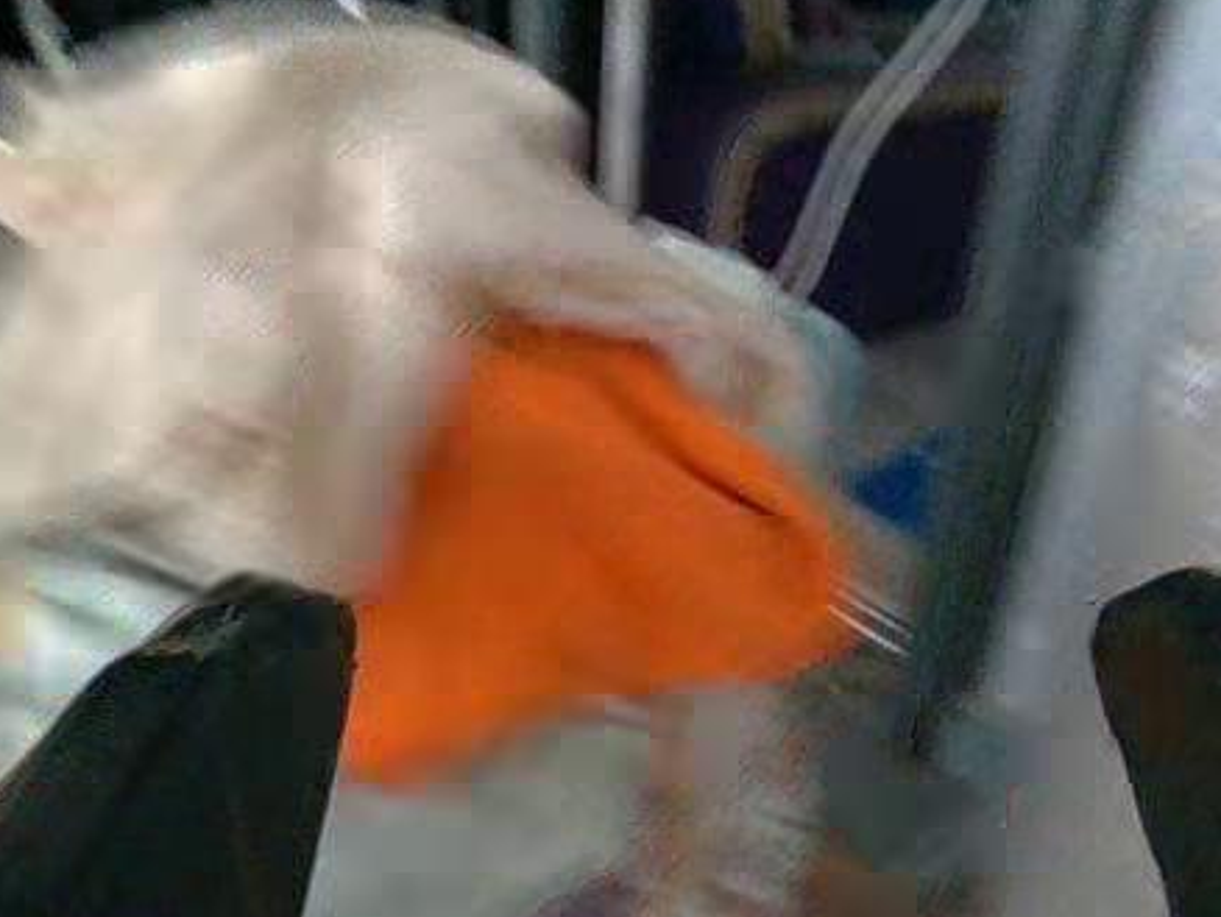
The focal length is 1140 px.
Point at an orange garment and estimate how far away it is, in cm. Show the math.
Position in the image: (603, 544)
Endpoints: (494, 324), (604, 696)
Size in pixels = √((604 - 494)² + (696 - 324)²) = 388 px
True size ≈ 11.1 cm
Distance from the camera = focal length · true size / size in pixels = 1140 · 11.1 / 388 = 32.6 cm
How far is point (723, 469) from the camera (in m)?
0.346
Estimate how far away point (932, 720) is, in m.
1.128
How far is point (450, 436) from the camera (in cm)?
31.0
